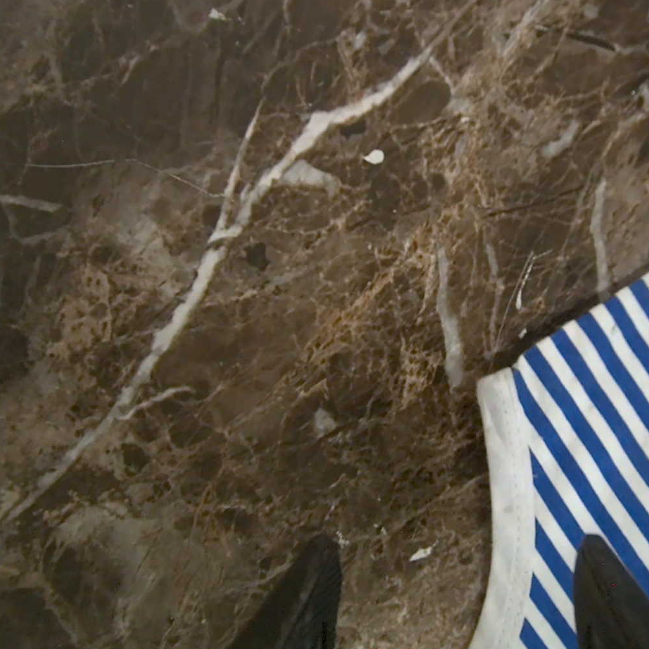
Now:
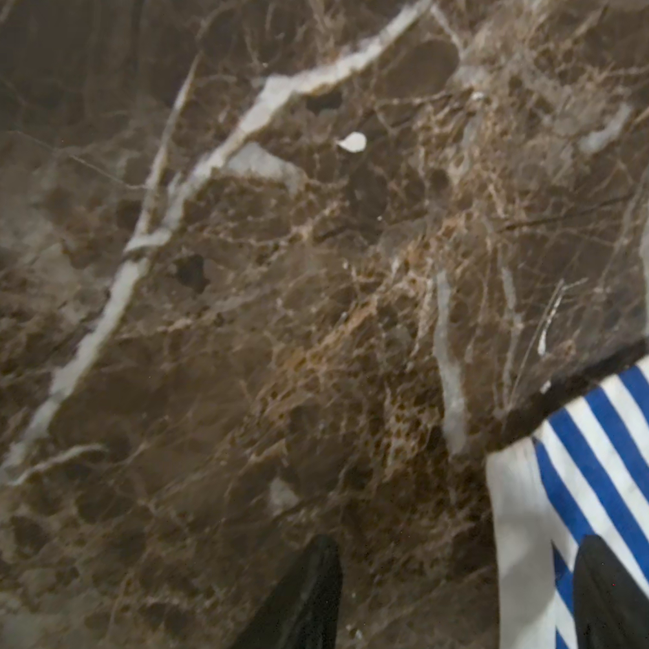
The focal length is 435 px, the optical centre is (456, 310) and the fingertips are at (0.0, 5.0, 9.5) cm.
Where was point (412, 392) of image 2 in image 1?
[421, 340]
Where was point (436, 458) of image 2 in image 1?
[440, 390]
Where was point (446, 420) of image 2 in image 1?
[448, 361]
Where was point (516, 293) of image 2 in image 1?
[498, 263]
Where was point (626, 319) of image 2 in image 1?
[582, 279]
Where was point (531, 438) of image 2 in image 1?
[510, 368]
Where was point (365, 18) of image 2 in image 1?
[382, 68]
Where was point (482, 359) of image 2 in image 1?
[474, 313]
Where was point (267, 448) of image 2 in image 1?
[312, 386]
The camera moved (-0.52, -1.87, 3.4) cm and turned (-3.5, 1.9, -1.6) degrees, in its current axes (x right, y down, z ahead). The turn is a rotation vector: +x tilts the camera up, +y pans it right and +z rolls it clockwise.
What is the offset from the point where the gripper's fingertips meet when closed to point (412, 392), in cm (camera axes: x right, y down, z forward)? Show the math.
Same point in image 1: (421, 340)
Lens distortion: small
Corrected for the turn = (421, 340) rotated by (3.5, -1.9, 1.6) degrees = (406, 312)
Shift in y = 312 - 392 = -80 px
Pixels from centre = 312 - 310 = 2 px
Depth = (focal length × move down - pixels from centre × move ahead) / shift = (435 × (-1.87) - 2 × 3.4) / (-80) = (-813.45 - 6.8) / (-80) = -820.25 / (-80) = 10.3 cm
Right of the camera = (x - centre x) × depth / focal length = (412 - 456) × 10.3 / 435 = -1.0 cm
Down from the camera = (y - centre y) × depth / focal length = (392 - 310) × 10.3 / 435 = 1.9 cm
From the fingertips = (right, down, depth) - fingertips = (-1.0, 1.9, 10.3) - (0.0, 5.0, 9.5) = (-1.0, -3.1, 0.8) cm
Between the fingers? no
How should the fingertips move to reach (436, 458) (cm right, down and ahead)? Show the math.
Same point in image 1: (440, 390)
Lens distortion: small
Corrected for the turn = (440, 390) rotated by (3.5, -1.9, 1.6) degrees = (424, 362)
Shift in y = 362 - 458 = -96 px
Pixels from centre = 362 - 310 = 52 px
Depth = (focal length × move down - pixels from centre × move ahead) / shift = (435 × (-1.87) - 52 × 3.4) / (-96) = (-813.45 - 176.8) / (-96) = -990.25 / (-96) = 10.3 cm
Right of the camera ≈ -0.5 cm
Down from the camera ≈ 3.3 cm
From the fingertips = (right, down, depth) - fingertips = (-0.5, 3.3, 10.3) - (0.0, 5.0, 9.5) = (-0.5, -1.7, 0.8) cm
Between the fingers? maybe
